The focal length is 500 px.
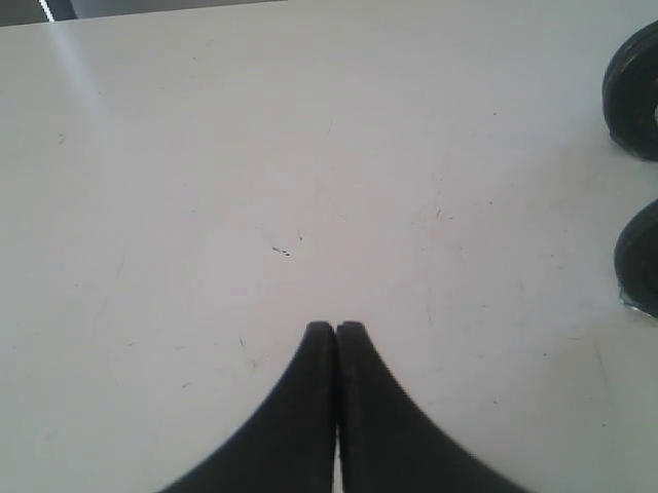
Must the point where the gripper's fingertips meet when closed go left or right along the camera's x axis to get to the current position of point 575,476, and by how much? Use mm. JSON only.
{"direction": "right", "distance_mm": 103}

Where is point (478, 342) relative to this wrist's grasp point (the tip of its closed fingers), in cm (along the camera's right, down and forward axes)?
(7.7, 3.0, 14.6)

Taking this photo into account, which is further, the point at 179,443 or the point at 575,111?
the point at 575,111

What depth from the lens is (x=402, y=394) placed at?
83 mm

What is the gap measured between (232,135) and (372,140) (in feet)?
0.395

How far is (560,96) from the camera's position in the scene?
44.4 cm

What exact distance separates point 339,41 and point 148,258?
13.76 inches

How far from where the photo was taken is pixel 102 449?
238 millimetres

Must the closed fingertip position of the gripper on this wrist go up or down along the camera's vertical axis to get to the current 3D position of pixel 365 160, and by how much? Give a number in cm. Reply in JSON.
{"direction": "up", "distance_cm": 8.1}

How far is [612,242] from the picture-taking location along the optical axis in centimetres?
31.2

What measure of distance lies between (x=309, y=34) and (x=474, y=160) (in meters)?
0.295

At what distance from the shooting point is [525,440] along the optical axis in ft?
0.746

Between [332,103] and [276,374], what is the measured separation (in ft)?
0.917

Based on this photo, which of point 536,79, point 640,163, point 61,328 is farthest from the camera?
point 536,79

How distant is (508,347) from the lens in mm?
262

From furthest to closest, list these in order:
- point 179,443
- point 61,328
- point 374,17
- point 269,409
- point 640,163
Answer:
point 374,17
point 640,163
point 61,328
point 179,443
point 269,409

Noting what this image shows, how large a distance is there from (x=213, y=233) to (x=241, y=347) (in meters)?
0.097

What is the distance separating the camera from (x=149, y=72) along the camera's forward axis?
0.539 meters

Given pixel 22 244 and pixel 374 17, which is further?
pixel 374 17

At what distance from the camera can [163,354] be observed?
274 millimetres

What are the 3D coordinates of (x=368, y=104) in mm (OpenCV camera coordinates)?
(37, -108, 458)

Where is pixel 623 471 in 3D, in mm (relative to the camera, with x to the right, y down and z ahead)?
(125, 105, 215)

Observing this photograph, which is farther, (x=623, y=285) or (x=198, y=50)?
(x=198, y=50)

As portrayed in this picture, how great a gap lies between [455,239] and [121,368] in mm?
208

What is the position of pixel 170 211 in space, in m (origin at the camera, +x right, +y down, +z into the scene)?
(-0.113, -0.009, 0.364)

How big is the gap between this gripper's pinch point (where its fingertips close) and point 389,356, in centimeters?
15.0

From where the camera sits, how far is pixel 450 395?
24.5 cm
